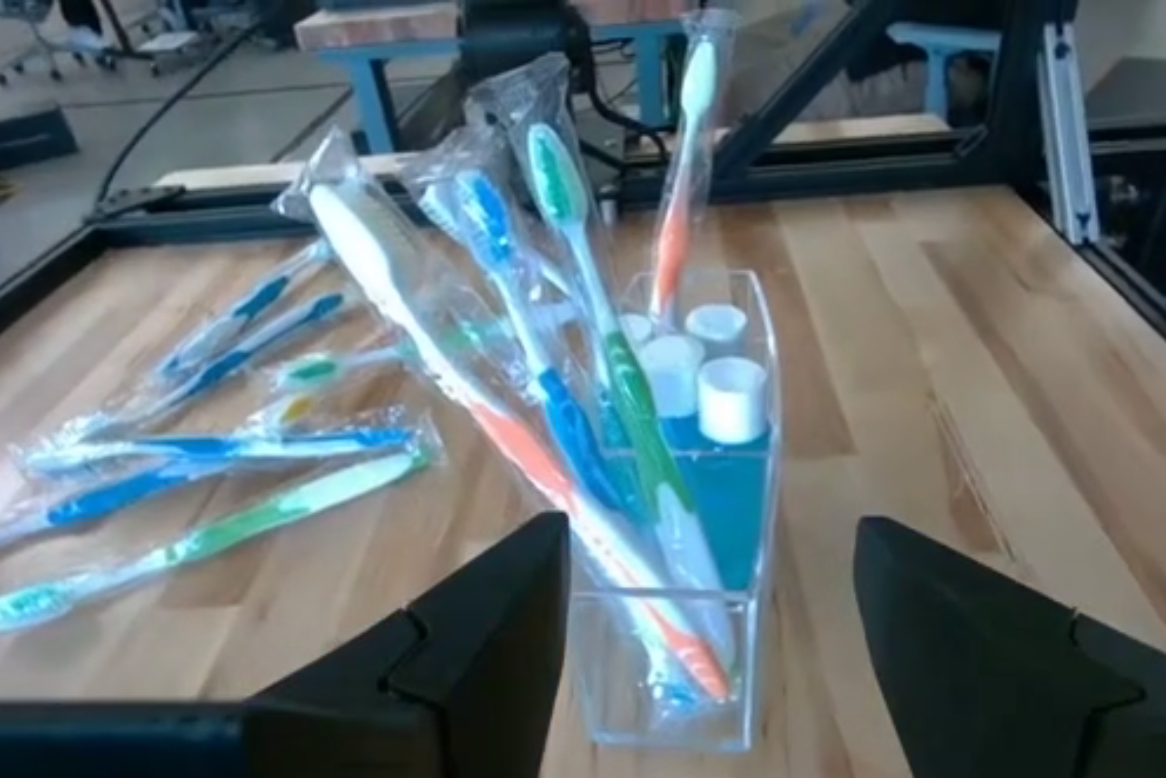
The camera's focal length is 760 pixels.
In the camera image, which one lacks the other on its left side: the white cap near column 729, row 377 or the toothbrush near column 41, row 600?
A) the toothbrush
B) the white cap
A)
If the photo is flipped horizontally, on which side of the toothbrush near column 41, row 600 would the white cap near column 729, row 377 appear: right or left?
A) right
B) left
B)
